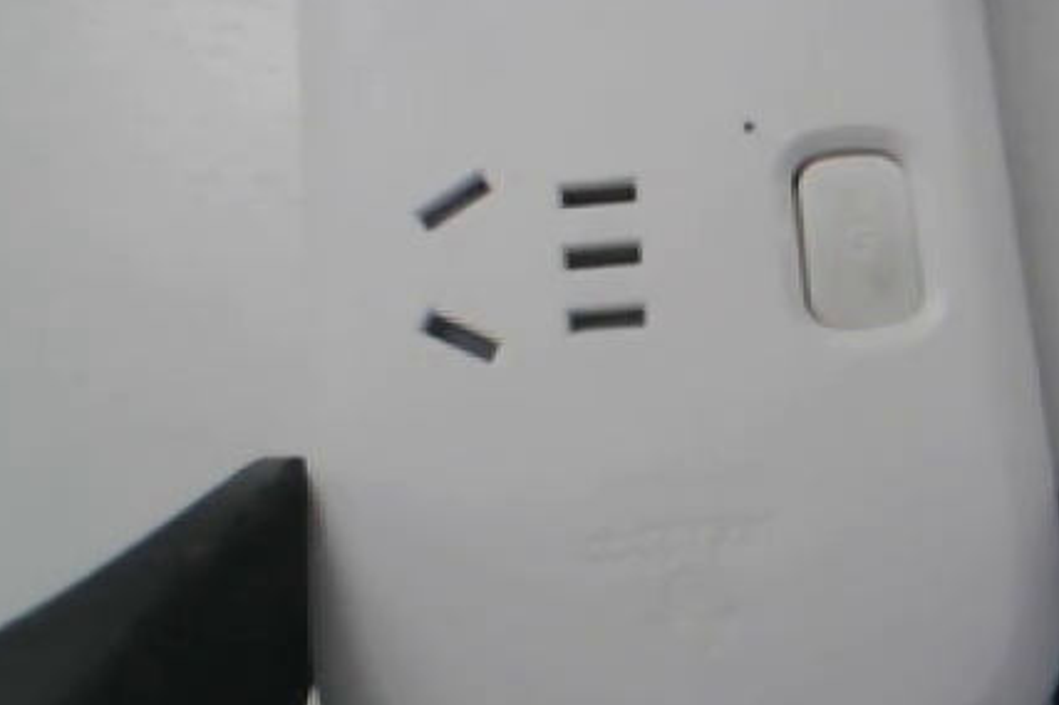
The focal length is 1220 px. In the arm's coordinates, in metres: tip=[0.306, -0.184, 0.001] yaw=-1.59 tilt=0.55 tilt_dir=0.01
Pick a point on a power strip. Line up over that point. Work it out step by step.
Power strip: at (680, 450)
Going straight down, the gripper lands at: (697, 598)
Gap right in the picture ≈ -0.001 m
Gap up in the picture ≈ 0.013 m
Picture right, in the arm's axes = (cos(yaw), sin(yaw)) = (cos(-1.59), sin(-1.59)) = (-0.019, -1.000)
Picture up, in the arm's axes = (-sin(yaw), cos(yaw)) = (1.000, -0.019)
Move = gap right × picture right + gap up × picture up = -0.001 × (-0.019, -1.000) + 0.013 × (1.000, -0.019) = (0.013, 0.001) m
New position = tip + move = (0.306, -0.184) + (0.013, 0.001) = (0.319, -0.183) m
Distance to move = √(0.013² + 0.001²) = 0.013 m
Lined up before moving (within 0.02 m)? 0.013 < 0.02, so yes
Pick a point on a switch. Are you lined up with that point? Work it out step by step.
Switch: at (851, 197)
Going straight down, the gripper lands at: (697, 598)
Gap right in the picture ≈ 0.014 m
Gap up in the picture ≈ 0.037 m
Picture right, in the arm's axes = (cos(yaw), sin(yaw)) = (cos(-1.59), sin(-1.59)) = (-0.019, -1.000)
Picture up, in the arm's axes = (-sin(yaw), cos(yaw)) = (1.000, -0.019)
Move = gap right × picture right + gap up × picture up = 0.014 × (-0.019, -1.000) + 0.037 × (1.000, -0.019) = (0.037, -0.015) m
New position = tip + move = (0.306, -0.184) + (0.037, -0.015) = (0.343, -0.199) m
Distance to move = √(0.037² + (-0.015)²) = 0.040 m
Lined up (within 0.02 m)? 0.040 ≥ 0.02, so no
